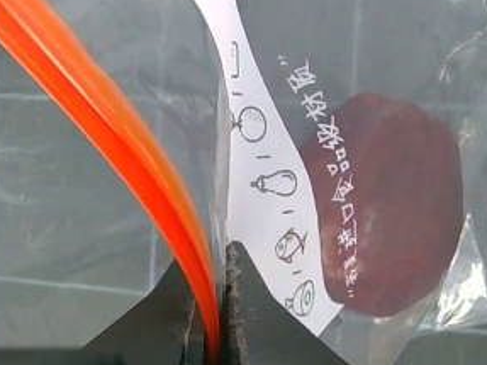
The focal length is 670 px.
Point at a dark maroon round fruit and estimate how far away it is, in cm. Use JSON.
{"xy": [404, 226], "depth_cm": 32.3}
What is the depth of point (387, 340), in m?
0.333
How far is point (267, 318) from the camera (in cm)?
9.9
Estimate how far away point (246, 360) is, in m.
0.083
